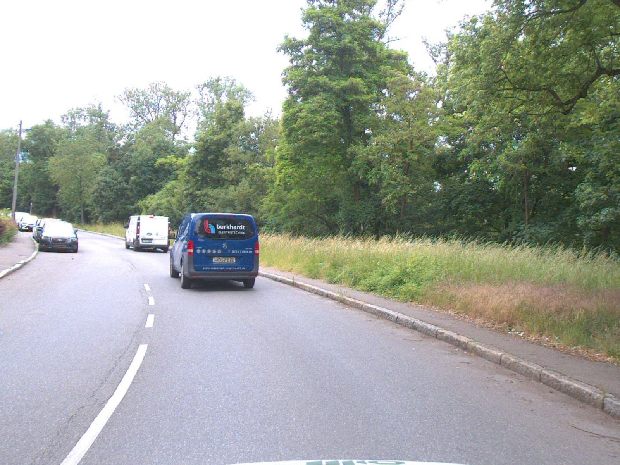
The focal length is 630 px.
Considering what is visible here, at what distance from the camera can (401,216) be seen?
30771 millimetres

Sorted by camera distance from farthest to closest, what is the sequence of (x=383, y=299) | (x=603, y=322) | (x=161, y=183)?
(x=161, y=183) > (x=383, y=299) > (x=603, y=322)

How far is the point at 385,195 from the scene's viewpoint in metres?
31.9

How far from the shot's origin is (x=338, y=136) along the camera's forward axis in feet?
103

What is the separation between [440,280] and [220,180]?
35999mm

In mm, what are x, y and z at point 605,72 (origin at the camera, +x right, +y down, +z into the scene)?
(5455, -2817, 11407)

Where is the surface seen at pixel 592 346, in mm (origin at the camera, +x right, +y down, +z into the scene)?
(3654, 1405, 8032)

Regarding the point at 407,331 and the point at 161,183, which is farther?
the point at 161,183

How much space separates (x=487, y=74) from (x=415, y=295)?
4.57 metres

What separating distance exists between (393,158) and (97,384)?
28462 mm

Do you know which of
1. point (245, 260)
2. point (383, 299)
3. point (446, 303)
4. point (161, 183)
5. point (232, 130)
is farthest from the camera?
point (161, 183)

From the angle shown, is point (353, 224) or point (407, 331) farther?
point (353, 224)

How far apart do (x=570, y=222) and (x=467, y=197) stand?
5.57 metres

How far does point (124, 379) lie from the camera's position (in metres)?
6.67

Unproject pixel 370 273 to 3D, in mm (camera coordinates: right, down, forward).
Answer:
(1522, 990, 15770)

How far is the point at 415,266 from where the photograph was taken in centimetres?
1413

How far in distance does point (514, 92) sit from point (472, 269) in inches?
146

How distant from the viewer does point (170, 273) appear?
20.8m

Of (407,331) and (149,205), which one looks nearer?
(407,331)

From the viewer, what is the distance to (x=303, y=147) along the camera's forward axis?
105 ft

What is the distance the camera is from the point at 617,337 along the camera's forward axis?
26.2 ft

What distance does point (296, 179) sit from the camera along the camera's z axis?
30.6 metres

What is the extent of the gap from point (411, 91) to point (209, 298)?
16.4 metres
